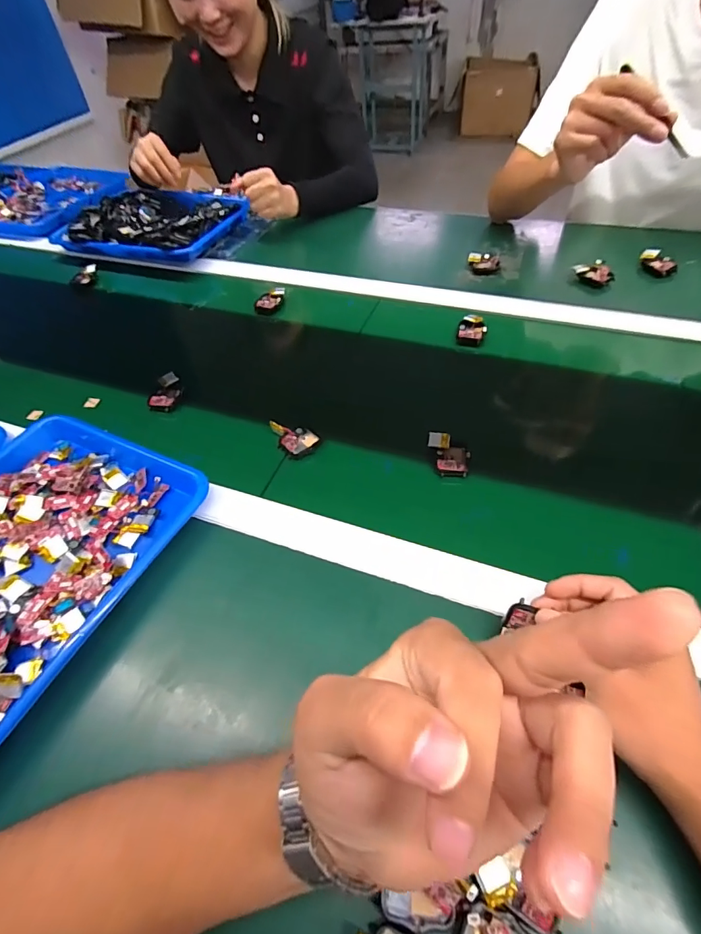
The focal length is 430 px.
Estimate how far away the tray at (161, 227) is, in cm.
81.2
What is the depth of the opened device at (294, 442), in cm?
49.0
